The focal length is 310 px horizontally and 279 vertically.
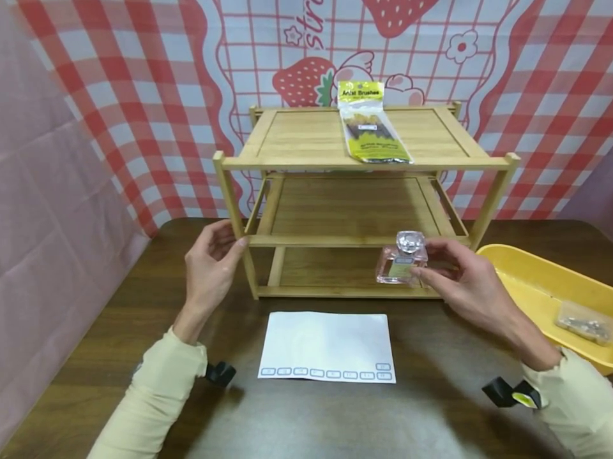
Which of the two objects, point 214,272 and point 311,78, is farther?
point 311,78

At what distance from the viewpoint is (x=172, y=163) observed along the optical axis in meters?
0.65

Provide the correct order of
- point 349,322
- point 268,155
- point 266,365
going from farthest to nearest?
point 349,322
point 266,365
point 268,155

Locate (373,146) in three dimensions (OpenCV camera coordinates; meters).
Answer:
(0.082, -0.112, 0.373)

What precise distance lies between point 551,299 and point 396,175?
0.36m

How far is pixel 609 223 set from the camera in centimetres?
62.8

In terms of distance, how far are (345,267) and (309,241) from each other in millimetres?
173

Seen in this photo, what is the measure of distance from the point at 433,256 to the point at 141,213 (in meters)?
0.59

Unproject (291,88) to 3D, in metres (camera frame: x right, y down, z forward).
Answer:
(-0.024, -0.261, 0.519)

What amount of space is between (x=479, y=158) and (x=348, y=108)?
9.27 inches

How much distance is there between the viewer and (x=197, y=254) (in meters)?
0.41

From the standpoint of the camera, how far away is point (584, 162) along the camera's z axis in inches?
23.25

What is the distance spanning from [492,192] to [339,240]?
8.35 inches

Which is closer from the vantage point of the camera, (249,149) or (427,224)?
(249,149)

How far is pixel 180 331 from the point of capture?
384 mm

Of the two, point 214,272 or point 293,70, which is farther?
point 293,70

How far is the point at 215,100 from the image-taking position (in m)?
0.53

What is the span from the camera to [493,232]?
677 mm

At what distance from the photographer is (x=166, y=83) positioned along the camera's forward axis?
51.8 centimetres

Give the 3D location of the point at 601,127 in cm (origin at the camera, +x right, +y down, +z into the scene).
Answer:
(53.5, -20.6, 53.9)

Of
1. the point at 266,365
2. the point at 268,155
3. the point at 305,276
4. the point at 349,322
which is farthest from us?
the point at 305,276

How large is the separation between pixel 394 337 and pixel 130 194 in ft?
1.90

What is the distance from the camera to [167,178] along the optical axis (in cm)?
68.2
